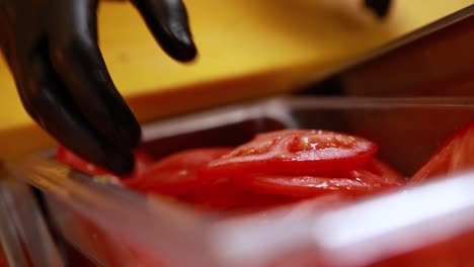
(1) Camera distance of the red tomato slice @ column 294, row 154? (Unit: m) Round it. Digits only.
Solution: 0.30
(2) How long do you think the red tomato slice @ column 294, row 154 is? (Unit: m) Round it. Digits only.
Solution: 0.06
